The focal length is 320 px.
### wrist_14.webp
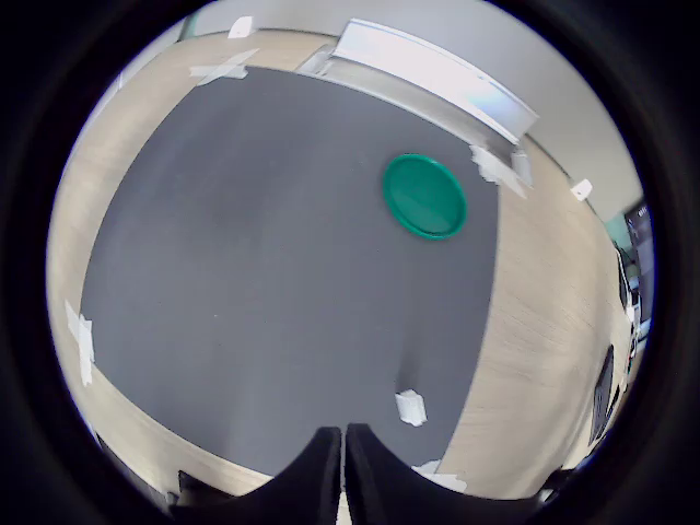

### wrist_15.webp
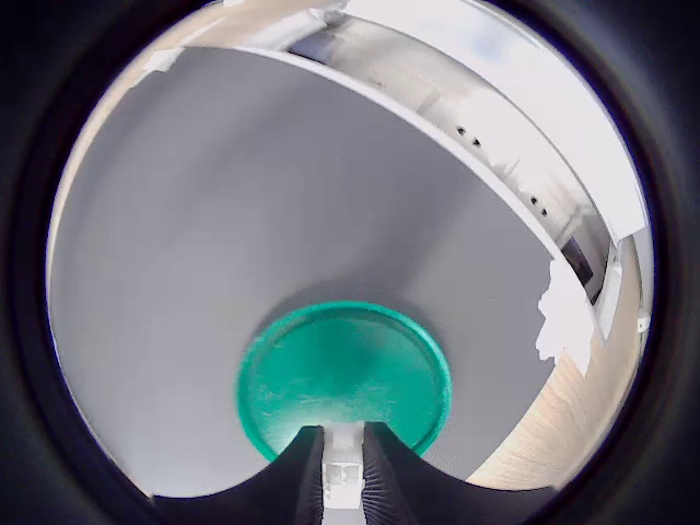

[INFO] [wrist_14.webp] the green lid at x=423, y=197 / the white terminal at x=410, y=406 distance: 18 cm
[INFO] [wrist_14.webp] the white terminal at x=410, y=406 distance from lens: 20 cm
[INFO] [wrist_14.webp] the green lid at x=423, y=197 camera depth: 27 cm
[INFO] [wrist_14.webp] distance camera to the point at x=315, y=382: 21 cm
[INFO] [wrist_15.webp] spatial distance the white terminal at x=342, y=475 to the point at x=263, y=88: 18 cm
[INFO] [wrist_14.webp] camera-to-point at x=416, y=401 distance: 20 cm
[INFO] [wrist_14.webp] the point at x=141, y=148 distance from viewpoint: 21 cm
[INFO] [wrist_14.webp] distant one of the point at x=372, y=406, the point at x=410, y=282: The point at x=410, y=282
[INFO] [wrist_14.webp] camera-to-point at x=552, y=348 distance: 29 cm
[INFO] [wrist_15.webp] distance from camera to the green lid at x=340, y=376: 11 cm
